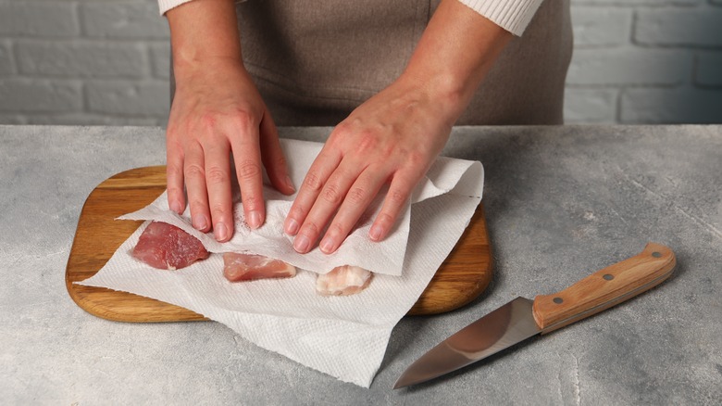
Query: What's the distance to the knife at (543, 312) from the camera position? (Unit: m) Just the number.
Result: 0.948
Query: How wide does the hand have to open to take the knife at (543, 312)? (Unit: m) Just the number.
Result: 0.030
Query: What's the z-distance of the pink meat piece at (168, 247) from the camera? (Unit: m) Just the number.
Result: 1.001
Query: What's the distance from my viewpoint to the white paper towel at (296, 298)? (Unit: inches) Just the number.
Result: 38.3
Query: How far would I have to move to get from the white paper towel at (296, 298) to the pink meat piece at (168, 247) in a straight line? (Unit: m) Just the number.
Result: 0.119
